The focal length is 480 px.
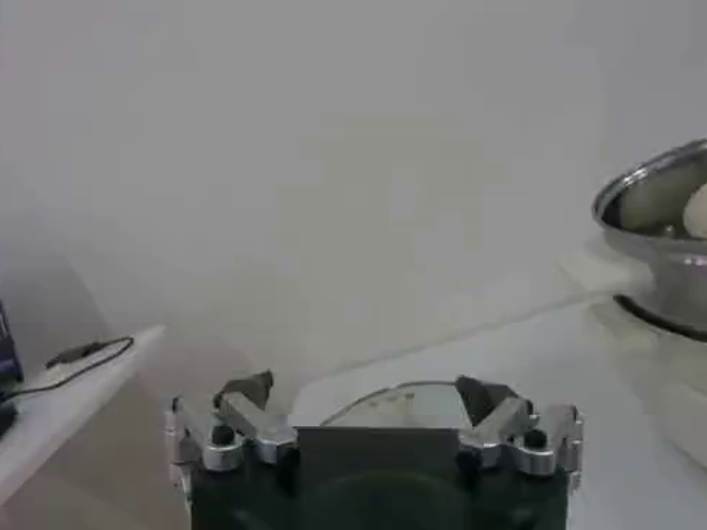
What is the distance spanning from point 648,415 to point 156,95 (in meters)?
0.751

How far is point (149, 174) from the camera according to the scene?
2.443 feet

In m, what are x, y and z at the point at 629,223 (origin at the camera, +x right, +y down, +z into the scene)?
(0.261, -0.039, 0.452)

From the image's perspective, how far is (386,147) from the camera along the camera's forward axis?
0.688 meters

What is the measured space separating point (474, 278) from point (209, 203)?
431 mm

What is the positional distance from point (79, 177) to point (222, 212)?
244 mm

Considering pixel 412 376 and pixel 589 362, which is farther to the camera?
pixel 412 376

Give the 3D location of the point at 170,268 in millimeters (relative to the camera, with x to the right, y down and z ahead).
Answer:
(-309, 6, 793)

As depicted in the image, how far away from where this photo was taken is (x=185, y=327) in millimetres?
827

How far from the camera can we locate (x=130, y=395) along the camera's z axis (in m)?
0.889

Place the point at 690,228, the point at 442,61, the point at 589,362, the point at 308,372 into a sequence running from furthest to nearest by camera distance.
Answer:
the point at 308,372 → the point at 442,61 → the point at 589,362 → the point at 690,228

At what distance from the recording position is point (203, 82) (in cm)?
68.8

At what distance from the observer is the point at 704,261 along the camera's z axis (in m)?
0.291

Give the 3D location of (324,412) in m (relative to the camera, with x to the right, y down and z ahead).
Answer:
(-0.044, 0.223, 0.716)

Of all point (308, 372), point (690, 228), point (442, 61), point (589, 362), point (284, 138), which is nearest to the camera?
point (690, 228)

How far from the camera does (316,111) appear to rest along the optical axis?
682 millimetres

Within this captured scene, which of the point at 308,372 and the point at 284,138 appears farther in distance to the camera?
the point at 308,372

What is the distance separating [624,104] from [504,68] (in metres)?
0.163

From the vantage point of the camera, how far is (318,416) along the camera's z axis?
71.1cm

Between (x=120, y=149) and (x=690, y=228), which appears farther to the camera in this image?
(x=120, y=149)

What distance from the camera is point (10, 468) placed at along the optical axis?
1.397 feet

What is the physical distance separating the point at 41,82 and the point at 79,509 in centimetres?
86.0

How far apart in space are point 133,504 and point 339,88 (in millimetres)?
923
